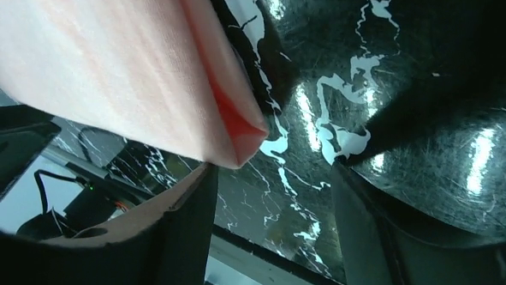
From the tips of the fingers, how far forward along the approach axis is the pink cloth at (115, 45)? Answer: 0.018 meters
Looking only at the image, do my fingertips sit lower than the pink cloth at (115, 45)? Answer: yes
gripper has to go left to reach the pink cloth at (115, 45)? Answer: yes
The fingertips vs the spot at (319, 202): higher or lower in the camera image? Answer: higher
